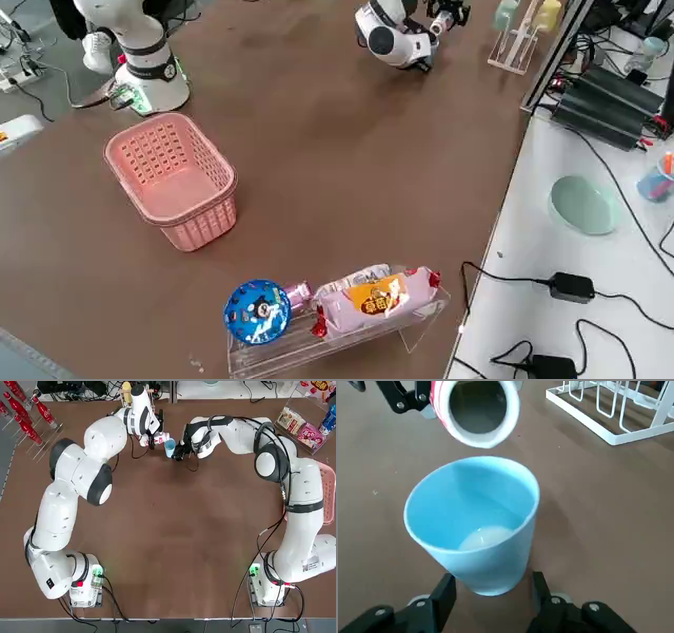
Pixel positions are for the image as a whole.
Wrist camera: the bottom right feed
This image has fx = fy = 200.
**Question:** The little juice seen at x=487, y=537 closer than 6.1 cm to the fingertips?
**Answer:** yes

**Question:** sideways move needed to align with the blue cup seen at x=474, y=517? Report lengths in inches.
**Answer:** left 0.7 in

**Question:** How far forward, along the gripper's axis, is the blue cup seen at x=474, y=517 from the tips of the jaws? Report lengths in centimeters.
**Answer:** approx. 1.5 cm

